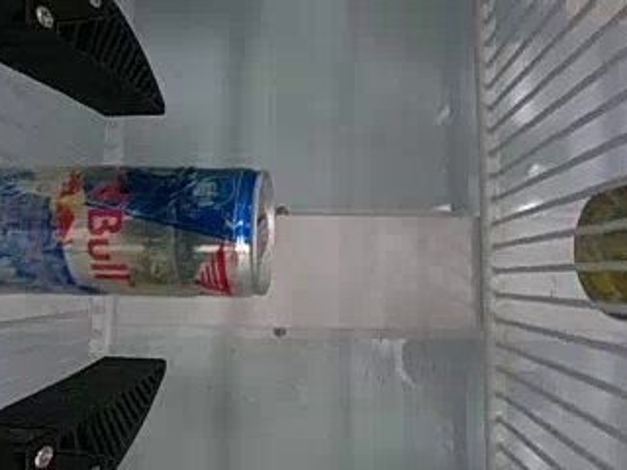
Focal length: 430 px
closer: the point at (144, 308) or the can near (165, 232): can near (165, 232)
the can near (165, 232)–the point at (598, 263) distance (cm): 17.9
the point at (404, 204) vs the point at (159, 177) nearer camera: point at (159, 177)
